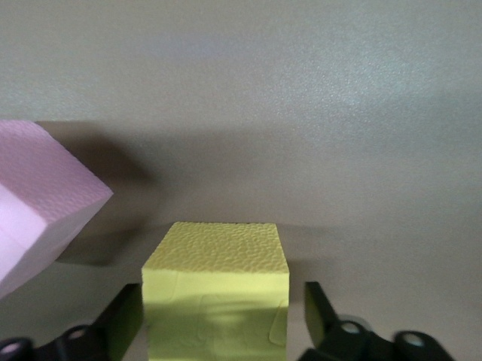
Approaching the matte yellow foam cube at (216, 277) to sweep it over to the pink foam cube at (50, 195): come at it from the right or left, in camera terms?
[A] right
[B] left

[A] right

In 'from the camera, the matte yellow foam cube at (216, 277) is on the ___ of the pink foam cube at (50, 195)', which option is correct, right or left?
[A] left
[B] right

[B] right

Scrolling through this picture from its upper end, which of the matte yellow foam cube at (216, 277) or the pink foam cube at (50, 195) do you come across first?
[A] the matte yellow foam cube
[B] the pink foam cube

[B] the pink foam cube

